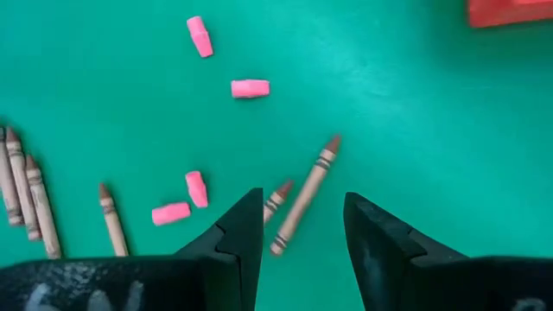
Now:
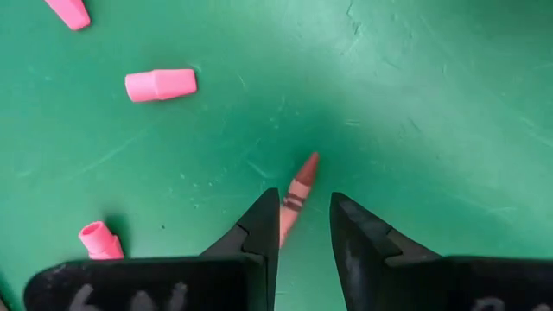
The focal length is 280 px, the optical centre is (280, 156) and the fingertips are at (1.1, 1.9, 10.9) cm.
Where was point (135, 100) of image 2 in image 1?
[234, 95]
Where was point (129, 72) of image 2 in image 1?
[232, 79]
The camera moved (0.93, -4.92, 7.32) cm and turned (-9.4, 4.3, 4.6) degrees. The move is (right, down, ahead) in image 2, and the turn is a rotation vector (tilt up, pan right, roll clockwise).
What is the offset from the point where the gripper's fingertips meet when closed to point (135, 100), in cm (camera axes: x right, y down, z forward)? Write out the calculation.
Same point in image 1: (234, 95)
Lens distortion: small
Corrected for the turn = (234, 95) rotated by (9.4, -4.3, -4.6) degrees = (202, 48)
Parallax in x = 202 − 135 = 67 px
Pixels from centre = 202 − 280 = -78 px
Depth = (focal length × move right − pixels from centre × move ahead) / parallax = (280 × 0.93 − (-78) × 7.32) / 67 = (260.4 − (-570.96)) / 67 = 831.36 / 67 = 12.4 cm
Right of the camera = (x − centre x) × depth / focal length = (135 − 280) × 12.4 / 280 = -6.4 cm
Down from the camera = (y − centre y) × depth / focal length = (100 − 156) × 12.4 / 280 = -2.5 cm
Offset = (right, down, depth) − fingertips = (-6.4, -2.5, 12.4) − (1.1, 1.9, 10.9) = (-7.5, -4.4, 1.5) cm
Between the fingers? no
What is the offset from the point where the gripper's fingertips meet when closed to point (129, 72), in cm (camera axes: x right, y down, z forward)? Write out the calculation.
Same point in image 1: (232, 79)
Lens distortion: small
Corrected for the turn = (232, 79) rotated by (9.4, -4.3, -4.6) degrees = (198, 30)
Parallax in x = 198 − 129 = 69 px
Pixels from centre = 198 − 280 = -82 px
Depth = (focal length × move right − pixels from centre × move ahead) / parallax = (280 × 0.93 − (-82) × 7.32) / 69 = (260.4 − (-600.24)) / 69 = 860.64 / 69 = 12.5 cm
Right of the camera = (x − centre x) × depth / focal length = (129 − 280) × 12.5 / 280 = -6.7 cm
Down from the camera = (y − centre y) × depth / focal length = (72 − 156) × 12.5 / 280 = -3.8 cm
Offset = (right, down, depth) − fingertips = (-6.7, -3.8, 12.5) − (1.1, 1.9, 10.9) = (-7.8, -5.7, 1.6) cm
Between the fingers? no
